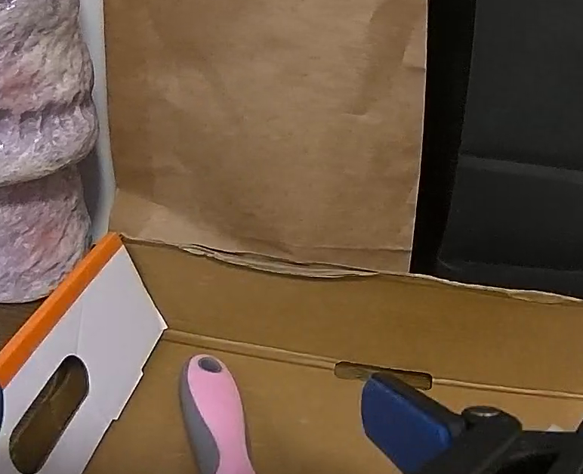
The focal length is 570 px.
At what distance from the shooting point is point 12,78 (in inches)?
10.55

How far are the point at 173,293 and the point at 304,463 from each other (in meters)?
0.121

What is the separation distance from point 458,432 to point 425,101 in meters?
0.267

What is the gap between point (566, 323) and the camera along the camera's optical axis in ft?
0.933

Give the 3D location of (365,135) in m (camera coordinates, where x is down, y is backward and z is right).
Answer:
(-0.058, -0.323, 0.044)

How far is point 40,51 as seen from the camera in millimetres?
277

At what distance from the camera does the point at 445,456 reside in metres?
0.084

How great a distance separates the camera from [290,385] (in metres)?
0.304

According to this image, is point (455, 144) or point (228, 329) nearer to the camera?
point (455, 144)

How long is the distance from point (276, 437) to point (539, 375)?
0.519 ft

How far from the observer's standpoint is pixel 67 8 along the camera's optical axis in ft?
0.938

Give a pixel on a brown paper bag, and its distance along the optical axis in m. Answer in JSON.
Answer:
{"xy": [263, 68], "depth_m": 0.315}

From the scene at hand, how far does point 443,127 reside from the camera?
31.2 centimetres

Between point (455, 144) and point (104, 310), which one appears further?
point (455, 144)

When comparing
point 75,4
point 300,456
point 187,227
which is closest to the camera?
point 300,456

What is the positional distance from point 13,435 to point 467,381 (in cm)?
24.3

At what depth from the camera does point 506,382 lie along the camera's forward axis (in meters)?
0.309

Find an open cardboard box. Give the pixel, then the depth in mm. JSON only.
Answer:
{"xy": [414, 333], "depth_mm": 302}

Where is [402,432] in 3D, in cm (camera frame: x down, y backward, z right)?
(4.3, -11.9, 2.6)
